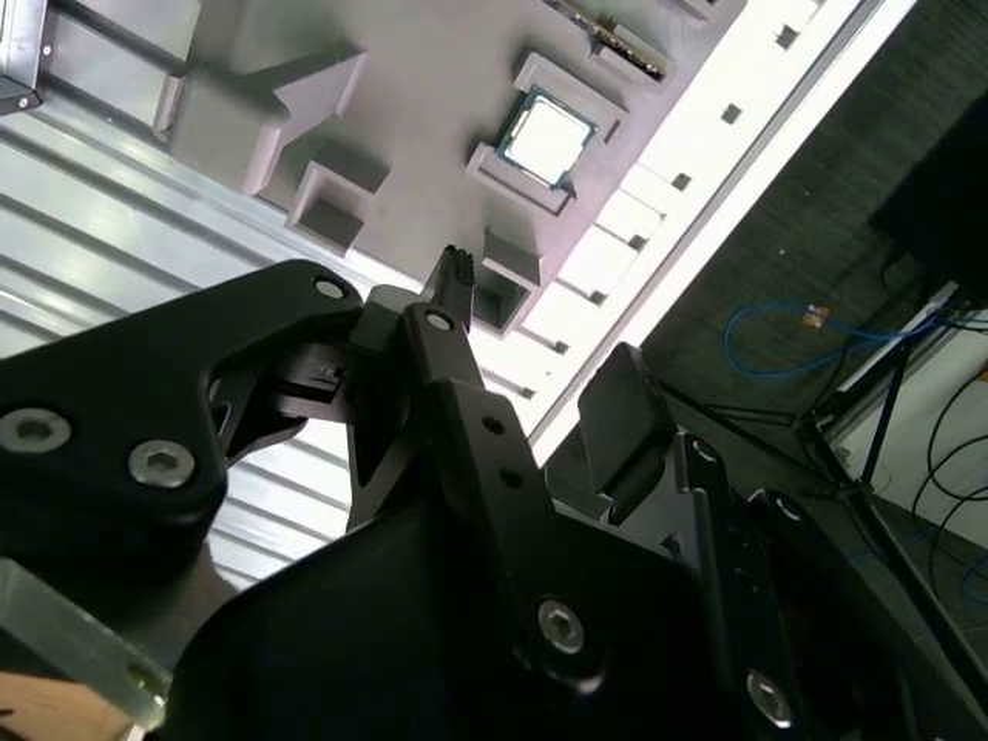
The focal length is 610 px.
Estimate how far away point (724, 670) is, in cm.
7.1
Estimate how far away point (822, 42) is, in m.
0.290
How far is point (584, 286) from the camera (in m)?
0.362
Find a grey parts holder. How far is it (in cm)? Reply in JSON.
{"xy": [227, 124], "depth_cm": 17.8}
